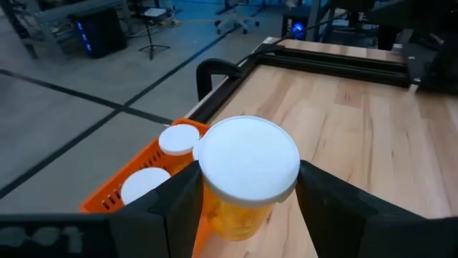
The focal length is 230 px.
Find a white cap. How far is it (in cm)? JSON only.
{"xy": [248, 153], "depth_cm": 9.8}
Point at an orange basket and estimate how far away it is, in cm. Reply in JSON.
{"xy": [104, 201], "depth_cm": 21.7}
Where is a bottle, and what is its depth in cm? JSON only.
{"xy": [179, 138], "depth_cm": 25.1}
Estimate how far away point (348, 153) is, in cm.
31.8
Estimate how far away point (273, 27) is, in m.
3.394
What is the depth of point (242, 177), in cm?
9.1
